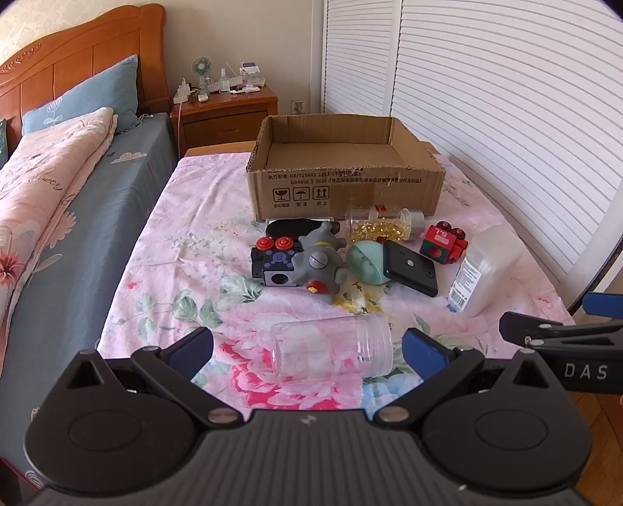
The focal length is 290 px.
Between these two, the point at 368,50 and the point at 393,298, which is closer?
the point at 393,298

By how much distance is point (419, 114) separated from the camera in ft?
2.411

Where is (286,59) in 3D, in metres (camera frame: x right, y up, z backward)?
(-0.125, 1.116, -1.320)

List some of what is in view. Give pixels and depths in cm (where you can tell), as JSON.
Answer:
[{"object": "flowered bench", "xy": [187, 249], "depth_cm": 34.5}, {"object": "clear empty jar", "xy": [333, 348]}, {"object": "black flat case", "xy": [410, 268], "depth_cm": 29.4}, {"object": "open cardboard box", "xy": [350, 190], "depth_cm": 35.0}, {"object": "red toy block", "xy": [444, 243], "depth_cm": 31.5}]

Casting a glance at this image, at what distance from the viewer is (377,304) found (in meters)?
0.288

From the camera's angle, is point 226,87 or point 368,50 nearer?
point 368,50

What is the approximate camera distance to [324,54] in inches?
51.34

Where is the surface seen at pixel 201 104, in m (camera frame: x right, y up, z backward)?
(-0.468, 0.681, -1.066)

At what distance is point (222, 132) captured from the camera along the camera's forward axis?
1.160 m

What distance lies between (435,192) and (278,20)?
1459 millimetres

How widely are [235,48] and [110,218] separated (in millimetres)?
1208

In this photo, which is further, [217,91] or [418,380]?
[217,91]

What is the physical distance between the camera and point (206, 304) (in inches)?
11.27

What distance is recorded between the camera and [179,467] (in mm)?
41

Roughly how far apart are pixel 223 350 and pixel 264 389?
54 millimetres

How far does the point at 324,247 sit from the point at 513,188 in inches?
19.57

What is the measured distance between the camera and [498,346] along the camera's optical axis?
9.54 inches

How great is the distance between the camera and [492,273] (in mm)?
224
